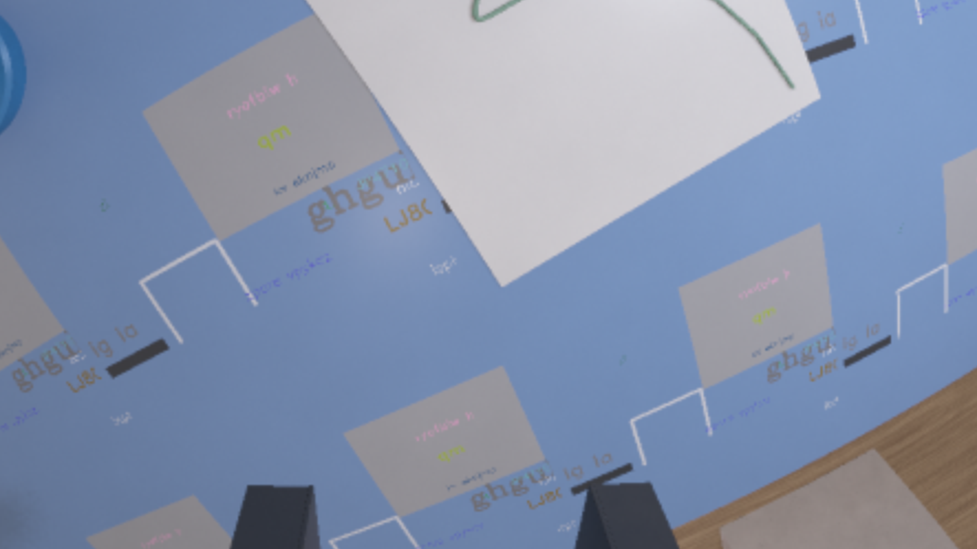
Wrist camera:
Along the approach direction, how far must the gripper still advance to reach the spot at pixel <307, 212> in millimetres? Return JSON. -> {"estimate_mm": 272}
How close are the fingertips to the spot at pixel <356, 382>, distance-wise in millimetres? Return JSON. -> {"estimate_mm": 308}
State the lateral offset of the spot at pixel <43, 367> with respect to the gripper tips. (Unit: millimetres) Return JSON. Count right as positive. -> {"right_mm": -263}
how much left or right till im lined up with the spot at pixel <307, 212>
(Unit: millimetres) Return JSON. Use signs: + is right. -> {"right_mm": -66}
